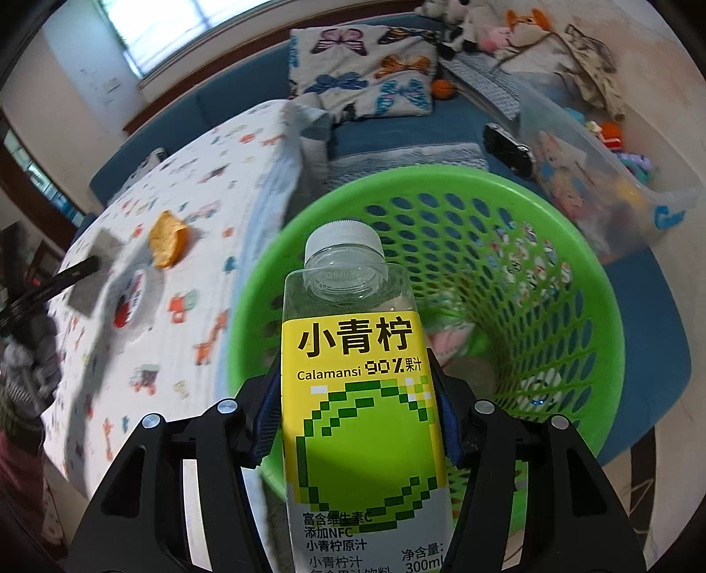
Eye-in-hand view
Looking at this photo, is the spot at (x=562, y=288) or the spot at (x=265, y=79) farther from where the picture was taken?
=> The spot at (x=265, y=79)
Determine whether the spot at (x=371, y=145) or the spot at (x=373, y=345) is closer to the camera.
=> The spot at (x=373, y=345)
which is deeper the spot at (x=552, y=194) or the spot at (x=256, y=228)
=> The spot at (x=552, y=194)
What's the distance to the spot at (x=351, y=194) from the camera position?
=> Approximately 21.3cm
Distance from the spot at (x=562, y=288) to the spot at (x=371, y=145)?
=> Approximately 74.7cm
